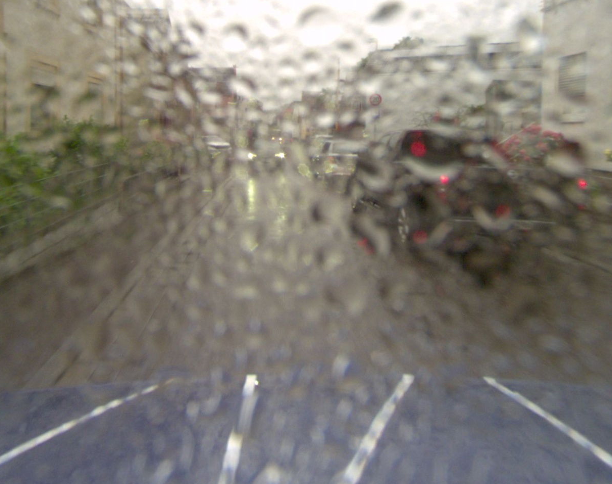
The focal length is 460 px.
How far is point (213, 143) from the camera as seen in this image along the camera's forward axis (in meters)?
31.2

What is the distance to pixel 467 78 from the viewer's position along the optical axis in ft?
87.9

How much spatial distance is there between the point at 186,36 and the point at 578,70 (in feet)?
59.1

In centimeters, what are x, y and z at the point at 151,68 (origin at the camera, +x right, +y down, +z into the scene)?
(-595, -649, 1617)

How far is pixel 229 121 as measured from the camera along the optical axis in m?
40.6

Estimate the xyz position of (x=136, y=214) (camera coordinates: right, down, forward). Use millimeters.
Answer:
(-3305, -511, 8683)

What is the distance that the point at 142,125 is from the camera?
1670cm

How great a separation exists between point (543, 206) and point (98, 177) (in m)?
6.57

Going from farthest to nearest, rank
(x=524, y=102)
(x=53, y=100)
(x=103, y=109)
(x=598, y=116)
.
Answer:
(x=524, y=102) > (x=103, y=109) > (x=598, y=116) > (x=53, y=100)

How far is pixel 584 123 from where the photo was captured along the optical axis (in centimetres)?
1048

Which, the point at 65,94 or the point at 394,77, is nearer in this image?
the point at 65,94

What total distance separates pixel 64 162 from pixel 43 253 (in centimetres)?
330

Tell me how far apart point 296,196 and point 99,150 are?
605cm

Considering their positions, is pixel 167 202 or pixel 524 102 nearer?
pixel 167 202

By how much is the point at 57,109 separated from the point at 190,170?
8.50m

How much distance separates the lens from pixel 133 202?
883 centimetres

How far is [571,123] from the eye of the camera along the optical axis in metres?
10.9

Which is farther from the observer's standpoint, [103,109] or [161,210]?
[103,109]

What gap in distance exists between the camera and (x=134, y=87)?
53.3 feet

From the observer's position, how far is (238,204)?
11366 millimetres

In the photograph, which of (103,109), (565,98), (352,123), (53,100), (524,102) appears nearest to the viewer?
(53,100)

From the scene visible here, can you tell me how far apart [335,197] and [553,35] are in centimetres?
710

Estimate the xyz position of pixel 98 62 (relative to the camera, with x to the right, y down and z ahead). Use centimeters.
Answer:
(-549, -461, 1097)
